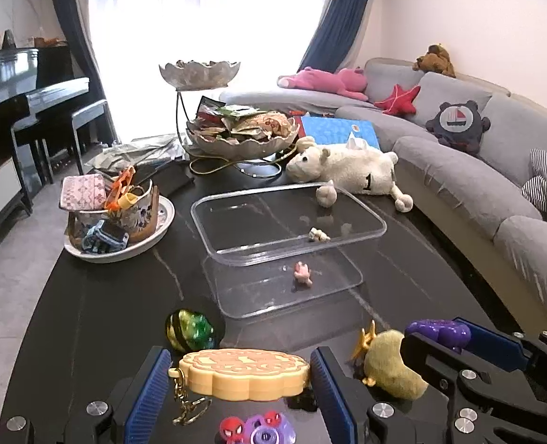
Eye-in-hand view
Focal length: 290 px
Estimate how far from the lens the point at (264,146) is. [millimeters] Format: JSON

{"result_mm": 631}

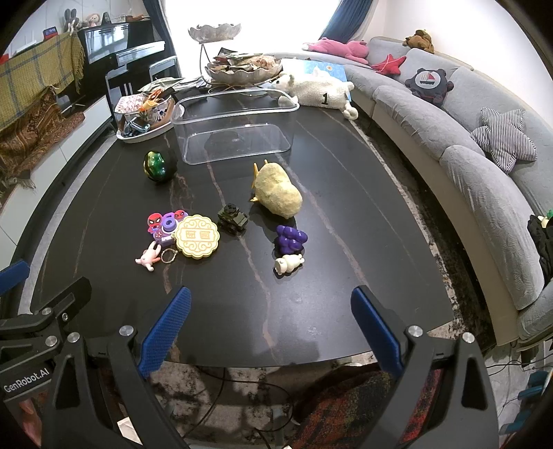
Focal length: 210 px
Estimate how far from the lens the point at (413,148) is. [millimeters] Format: JSON

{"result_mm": 845}

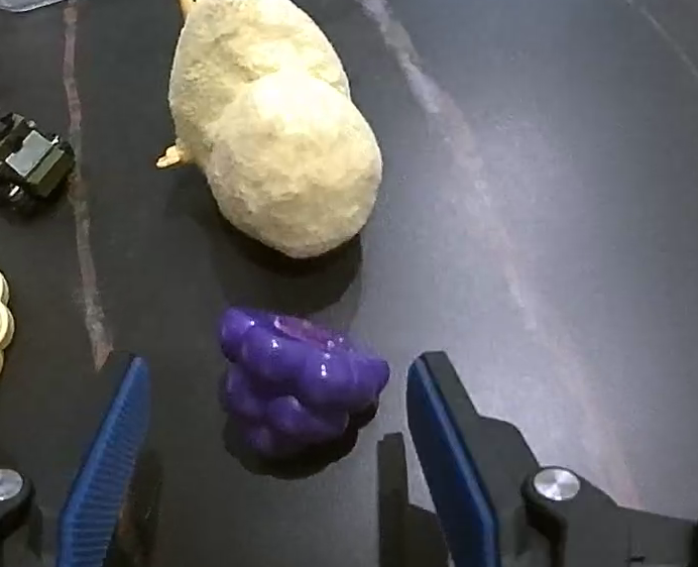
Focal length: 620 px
Estimate how far from the lens the point at (318,424) is. [millimeters] Format: JSON

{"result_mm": 134}

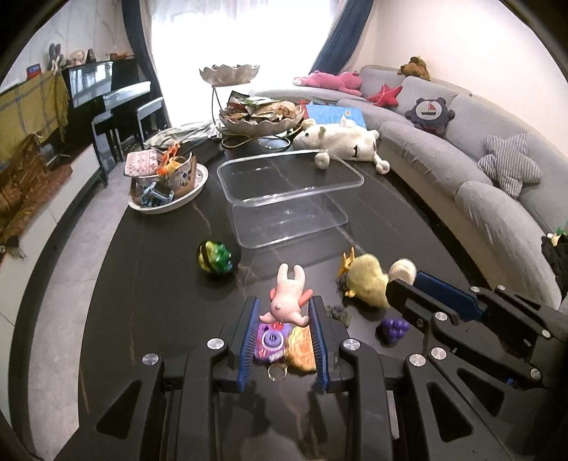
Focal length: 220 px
Estimate how far from the lens the tiered silver bowl stand at (261,117) is. [millimeters] Format: JSON

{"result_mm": 554}

